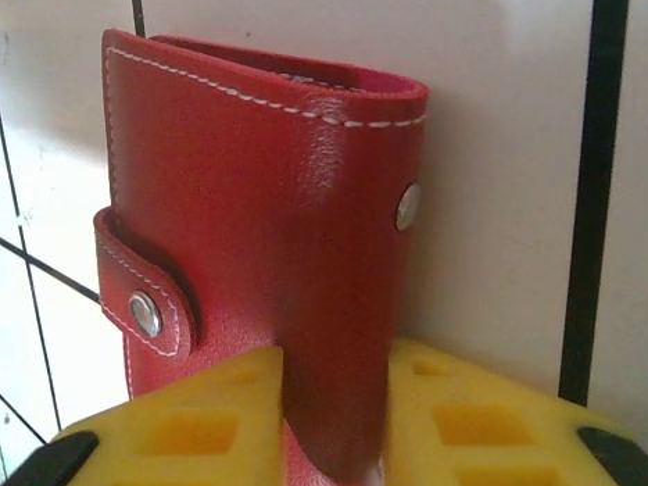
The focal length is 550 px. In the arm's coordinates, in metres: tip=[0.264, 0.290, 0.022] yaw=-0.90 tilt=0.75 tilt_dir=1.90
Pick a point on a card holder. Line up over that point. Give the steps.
Card holder: pixel (267, 235)
Going straight down, the gripper lands at: (333, 373)
Error right in the image: about -0.004 m
Error up in the image: about 0.027 m
Image right, in the arm's axes = (cos(yaw), sin(yaw)) = (cos(-0.90), sin(-0.90)) = (0.622, -0.783)
Image up, in the arm's axes = (-sin(yaw), cos(yaw)) = (0.783, 0.622)
Move = error right * image right + error up * image up = -0.004 * (0.622, -0.783) + 0.027 * (0.783, 0.622) = (0.019, 0.020) m
Target = tip + move = (0.264, 0.290) + (0.019, 0.020) = (0.283, 0.310) m
Distance to move = sqrt(0.019^2 + 0.020^2) = 0.028 m
Lined up already (within 0.02 m)? 0.028 >= 0.02, so no
